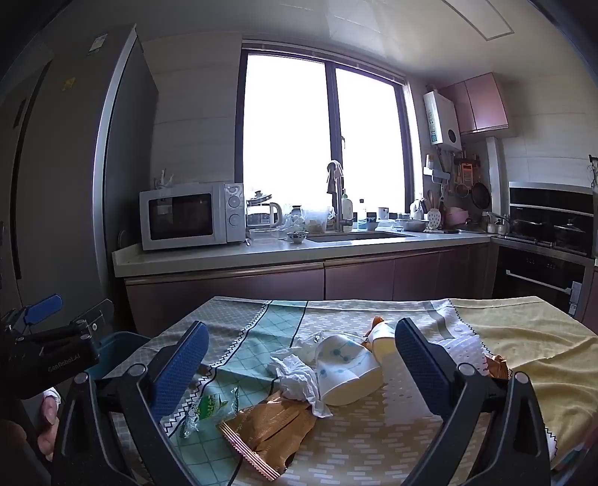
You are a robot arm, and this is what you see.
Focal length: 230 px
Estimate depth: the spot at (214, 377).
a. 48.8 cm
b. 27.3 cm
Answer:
b. 27.3 cm
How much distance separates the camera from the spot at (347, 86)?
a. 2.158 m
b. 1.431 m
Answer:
b. 1.431 m
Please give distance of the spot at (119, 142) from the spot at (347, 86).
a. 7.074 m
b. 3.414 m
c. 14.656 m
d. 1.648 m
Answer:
d. 1.648 m
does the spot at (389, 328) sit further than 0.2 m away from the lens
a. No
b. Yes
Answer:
b. Yes
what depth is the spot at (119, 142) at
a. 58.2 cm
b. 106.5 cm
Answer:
a. 58.2 cm
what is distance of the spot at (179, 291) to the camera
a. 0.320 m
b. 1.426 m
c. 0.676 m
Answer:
c. 0.676 m
